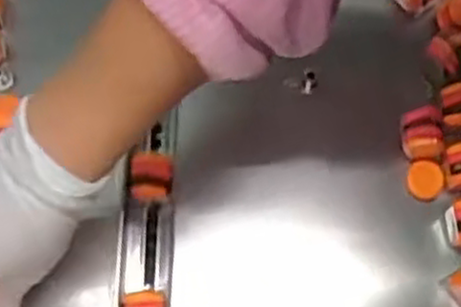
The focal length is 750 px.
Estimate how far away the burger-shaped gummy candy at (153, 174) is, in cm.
53.7
